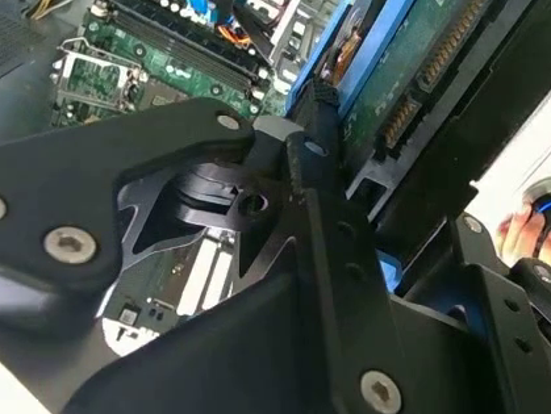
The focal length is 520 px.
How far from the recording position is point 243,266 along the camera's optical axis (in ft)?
0.357

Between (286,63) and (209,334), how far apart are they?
0.292m

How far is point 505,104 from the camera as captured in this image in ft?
0.352

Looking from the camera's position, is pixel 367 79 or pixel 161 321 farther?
pixel 161 321

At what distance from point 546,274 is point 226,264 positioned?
1.554 ft

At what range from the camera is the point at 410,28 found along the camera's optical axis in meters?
0.123

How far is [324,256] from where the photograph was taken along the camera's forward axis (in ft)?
0.267

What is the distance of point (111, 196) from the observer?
80 mm

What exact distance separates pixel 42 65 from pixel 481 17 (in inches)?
16.59

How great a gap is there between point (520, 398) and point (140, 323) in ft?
1.367

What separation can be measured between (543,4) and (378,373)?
3.10 inches

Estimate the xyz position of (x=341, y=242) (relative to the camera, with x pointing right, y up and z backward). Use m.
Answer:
(0.011, -0.006, -0.086)

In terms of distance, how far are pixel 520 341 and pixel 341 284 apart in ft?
0.106

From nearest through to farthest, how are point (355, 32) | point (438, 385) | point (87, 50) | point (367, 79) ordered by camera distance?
point (438, 385)
point (367, 79)
point (355, 32)
point (87, 50)

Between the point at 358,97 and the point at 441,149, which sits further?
the point at 358,97

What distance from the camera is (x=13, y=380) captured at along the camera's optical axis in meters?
0.064

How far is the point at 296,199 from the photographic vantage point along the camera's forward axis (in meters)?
0.099

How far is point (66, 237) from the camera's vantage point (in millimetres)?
71

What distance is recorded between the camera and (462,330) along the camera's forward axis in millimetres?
90

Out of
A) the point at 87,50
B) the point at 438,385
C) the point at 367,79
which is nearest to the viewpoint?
the point at 438,385

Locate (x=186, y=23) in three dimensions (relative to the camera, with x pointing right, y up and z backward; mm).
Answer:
(-74, 154, -435)

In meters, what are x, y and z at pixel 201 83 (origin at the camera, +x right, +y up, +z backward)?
(-0.067, 0.114, -0.482)

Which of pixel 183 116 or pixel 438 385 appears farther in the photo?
pixel 183 116
